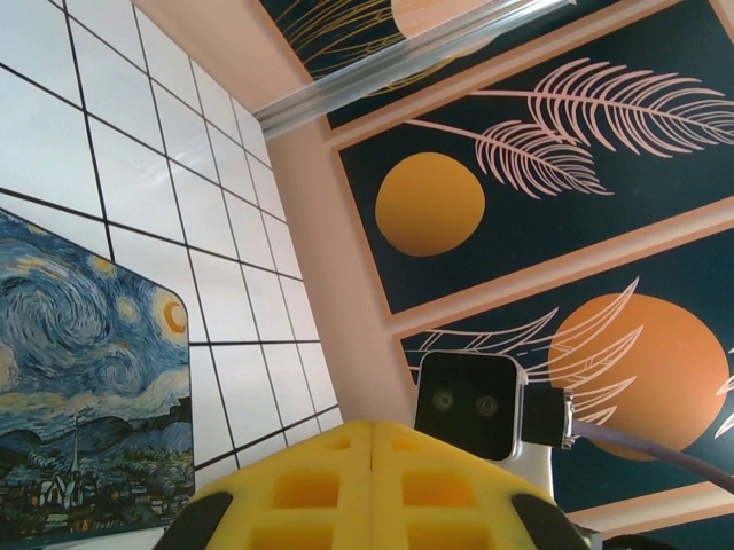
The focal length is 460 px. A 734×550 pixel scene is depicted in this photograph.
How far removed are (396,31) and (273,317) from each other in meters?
0.508

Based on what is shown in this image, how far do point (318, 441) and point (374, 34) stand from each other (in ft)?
2.535

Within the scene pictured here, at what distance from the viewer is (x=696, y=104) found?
0.659 m

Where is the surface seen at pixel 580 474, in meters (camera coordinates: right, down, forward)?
(0.307, 0.280, 0.638)

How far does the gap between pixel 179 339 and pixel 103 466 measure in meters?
0.088

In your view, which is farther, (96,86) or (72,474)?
(96,86)

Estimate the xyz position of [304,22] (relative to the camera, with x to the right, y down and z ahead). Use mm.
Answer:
(-88, -375, 660)

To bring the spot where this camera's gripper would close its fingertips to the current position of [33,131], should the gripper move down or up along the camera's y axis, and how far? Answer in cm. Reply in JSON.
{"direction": "up", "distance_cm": 13.6}

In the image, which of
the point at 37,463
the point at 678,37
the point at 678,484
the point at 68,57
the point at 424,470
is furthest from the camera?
the point at 678,37

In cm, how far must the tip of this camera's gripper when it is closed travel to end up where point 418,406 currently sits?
10.8

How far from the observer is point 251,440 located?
43.5 centimetres

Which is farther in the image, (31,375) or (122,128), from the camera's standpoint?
(122,128)

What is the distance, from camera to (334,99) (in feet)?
2.647

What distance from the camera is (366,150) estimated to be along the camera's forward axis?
0.793m

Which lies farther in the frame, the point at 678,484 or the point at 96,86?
the point at 678,484

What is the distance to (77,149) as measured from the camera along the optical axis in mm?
346

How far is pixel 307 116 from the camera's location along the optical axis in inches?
32.40

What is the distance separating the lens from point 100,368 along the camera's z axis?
0.207 m

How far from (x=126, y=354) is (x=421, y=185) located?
60.8cm

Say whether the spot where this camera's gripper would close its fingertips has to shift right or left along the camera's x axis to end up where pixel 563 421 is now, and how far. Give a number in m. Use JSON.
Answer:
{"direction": "right", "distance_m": 0.077}

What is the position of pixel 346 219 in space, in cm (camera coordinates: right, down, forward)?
(-3.1, -10.0, 78.5)

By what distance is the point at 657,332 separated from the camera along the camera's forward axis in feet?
2.091

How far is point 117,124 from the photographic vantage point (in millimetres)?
405

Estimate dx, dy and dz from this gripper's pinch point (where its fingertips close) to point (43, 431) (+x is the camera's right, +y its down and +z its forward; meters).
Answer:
(-0.125, 0.025, 0.078)

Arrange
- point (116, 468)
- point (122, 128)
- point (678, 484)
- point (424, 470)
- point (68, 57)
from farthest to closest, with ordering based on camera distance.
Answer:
point (678, 484) → point (122, 128) → point (68, 57) → point (116, 468) → point (424, 470)

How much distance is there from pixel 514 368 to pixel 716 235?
629 mm

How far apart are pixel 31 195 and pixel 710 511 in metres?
0.820
